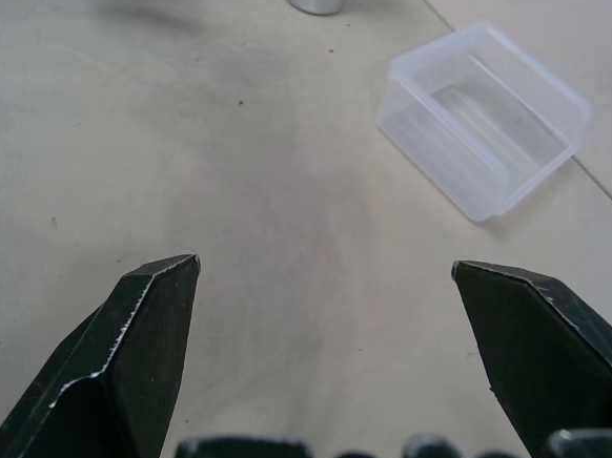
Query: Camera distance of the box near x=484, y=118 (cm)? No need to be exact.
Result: The camera is 30 centimeters from the box near x=484, y=118.
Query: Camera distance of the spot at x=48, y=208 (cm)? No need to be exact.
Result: The camera is 18 centimeters from the spot at x=48, y=208.
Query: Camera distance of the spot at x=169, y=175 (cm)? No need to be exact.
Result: The camera is 21 centimeters from the spot at x=169, y=175.
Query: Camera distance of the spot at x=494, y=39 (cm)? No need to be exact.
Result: The camera is 29 centimeters from the spot at x=494, y=39.
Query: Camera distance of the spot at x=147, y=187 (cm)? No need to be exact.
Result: The camera is 20 centimeters from the spot at x=147, y=187.
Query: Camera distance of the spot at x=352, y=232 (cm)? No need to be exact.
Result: The camera is 22 centimeters from the spot at x=352, y=232.
